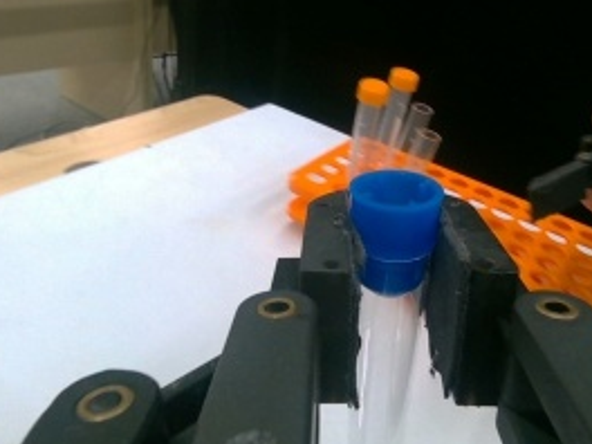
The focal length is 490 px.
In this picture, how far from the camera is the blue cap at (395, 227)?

9.4 centimeters

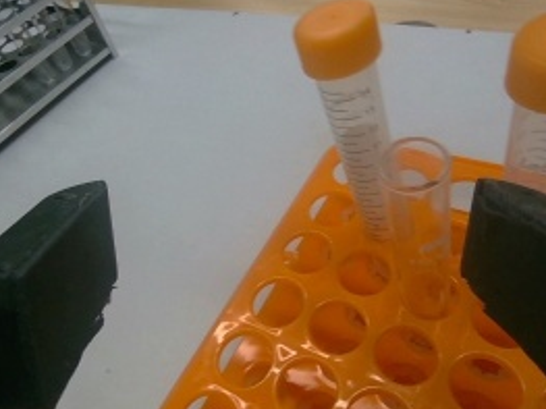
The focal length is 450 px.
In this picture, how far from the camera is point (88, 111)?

35.5 centimeters

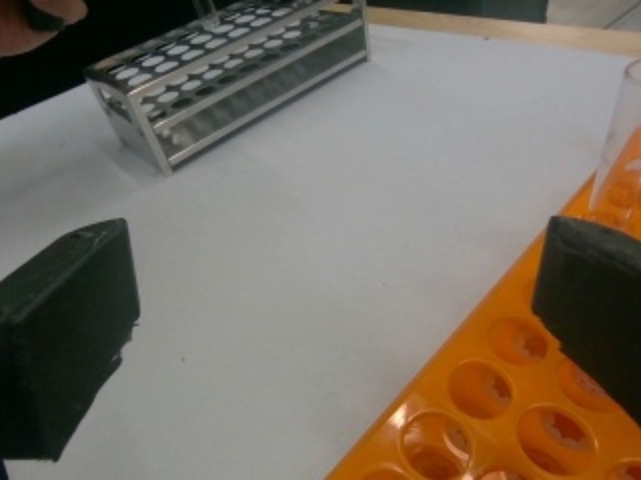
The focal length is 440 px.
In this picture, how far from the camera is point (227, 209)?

30.6 centimeters

